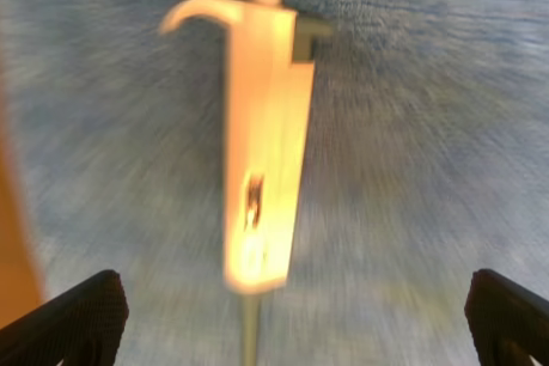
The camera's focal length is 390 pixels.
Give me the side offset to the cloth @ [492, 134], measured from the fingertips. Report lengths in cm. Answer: 8.1 cm to the right, approximately.
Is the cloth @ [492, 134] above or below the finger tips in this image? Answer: In the image, the cloth @ [492, 134] is above the finger tips.
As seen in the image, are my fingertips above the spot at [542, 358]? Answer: Yes.
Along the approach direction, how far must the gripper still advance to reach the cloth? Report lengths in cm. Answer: It's 8.4 cm.
